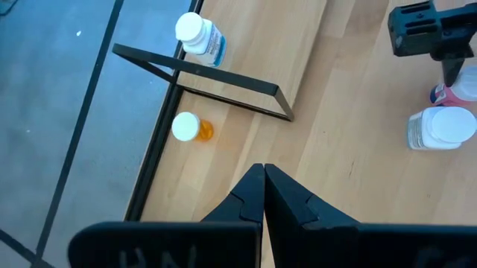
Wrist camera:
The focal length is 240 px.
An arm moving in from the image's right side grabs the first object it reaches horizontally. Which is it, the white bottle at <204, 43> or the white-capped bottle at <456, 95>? The white-capped bottle
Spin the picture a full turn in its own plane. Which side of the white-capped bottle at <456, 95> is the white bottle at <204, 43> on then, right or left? Left
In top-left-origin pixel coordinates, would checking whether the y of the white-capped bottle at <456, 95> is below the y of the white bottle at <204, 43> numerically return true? No
